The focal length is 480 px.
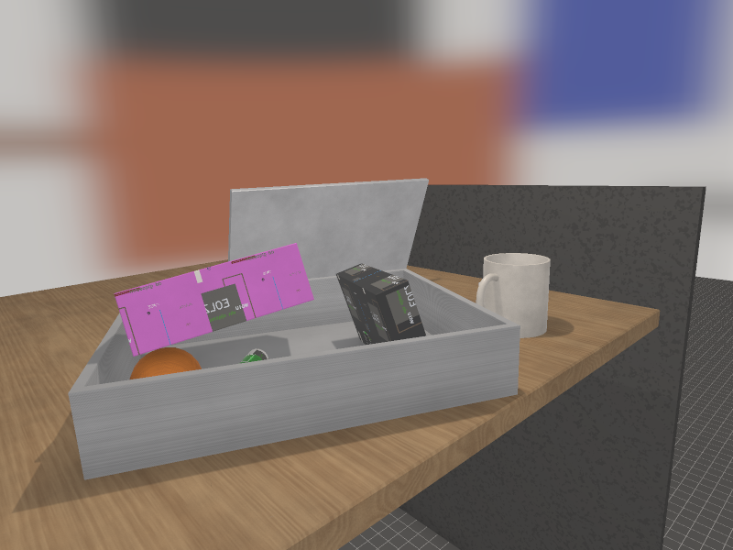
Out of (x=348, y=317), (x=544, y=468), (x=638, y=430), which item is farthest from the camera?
(x=544, y=468)

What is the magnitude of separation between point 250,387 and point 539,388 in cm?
30.4

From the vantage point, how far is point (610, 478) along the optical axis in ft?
3.23

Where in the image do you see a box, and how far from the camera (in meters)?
(213, 298), 0.450 meters

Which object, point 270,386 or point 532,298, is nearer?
point 270,386

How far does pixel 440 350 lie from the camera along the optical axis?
1.506ft

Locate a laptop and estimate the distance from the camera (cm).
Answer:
(329, 223), 78.4 cm

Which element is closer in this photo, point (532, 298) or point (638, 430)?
point (532, 298)

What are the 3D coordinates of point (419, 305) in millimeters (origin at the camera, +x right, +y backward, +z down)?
(77, -703, 45)

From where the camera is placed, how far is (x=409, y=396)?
1.505 ft

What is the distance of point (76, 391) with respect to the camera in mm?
369

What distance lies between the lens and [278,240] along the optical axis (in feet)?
2.46

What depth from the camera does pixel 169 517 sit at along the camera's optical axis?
0.34 m

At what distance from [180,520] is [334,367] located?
16.4 centimetres

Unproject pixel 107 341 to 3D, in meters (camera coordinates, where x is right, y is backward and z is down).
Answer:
(-0.257, -0.477, 0.066)

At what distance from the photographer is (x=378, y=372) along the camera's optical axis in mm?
444

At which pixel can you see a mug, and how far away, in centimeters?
(517, 290), 64.1 centimeters

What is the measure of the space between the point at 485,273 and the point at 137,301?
1.462 feet

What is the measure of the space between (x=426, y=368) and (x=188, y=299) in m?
0.23

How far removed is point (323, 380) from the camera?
0.43 m
